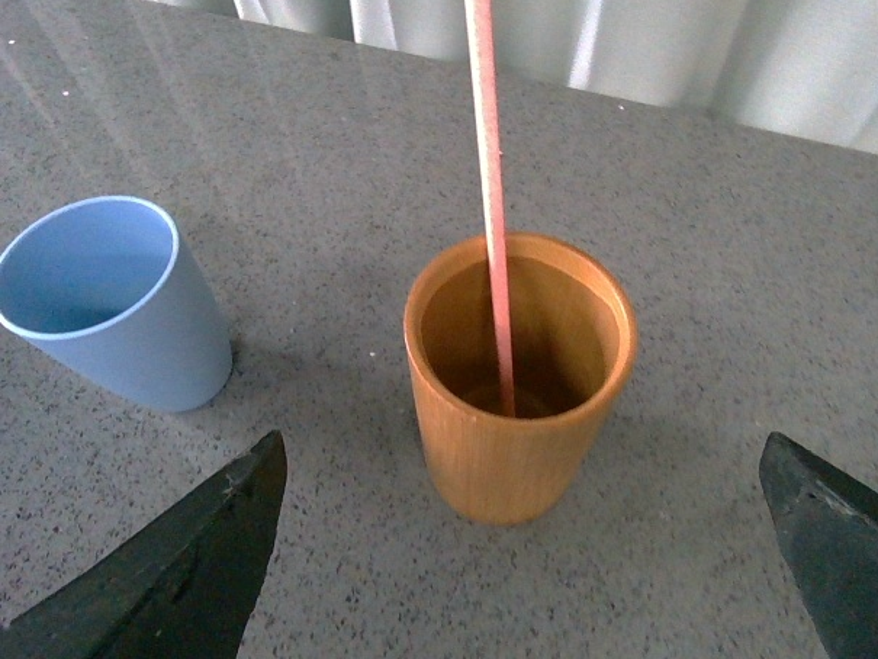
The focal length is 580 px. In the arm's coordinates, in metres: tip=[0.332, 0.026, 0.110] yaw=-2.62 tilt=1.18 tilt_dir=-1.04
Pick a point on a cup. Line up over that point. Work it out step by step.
Cup: at (105, 289)
Spot straight below the gripper: (488, 639)
Error right in the picture: about -0.195 m
Error up in the picture: about 0.146 m
Picture right, in the arm's axes = (cos(yaw), sin(yaw)) = (cos(-2.62), sin(-2.62)) = (-0.867, -0.498)
Picture up, in the arm's axes = (-sin(yaw), cos(yaw)) = (0.498, -0.867)
Move = error right * picture right + error up * picture up = -0.195 * (-0.867, -0.498) + 0.146 * (0.498, -0.867) = (0.242, -0.029) m
New position = tip + move = (0.332, 0.026) + (0.242, -0.029) = (0.574, -0.003) m
Length of the move = sqrt(0.242^2 + (-0.029)^2) = 0.244 m
Already lined up (within 0.02 m)? 0.244 >= 0.02, so no
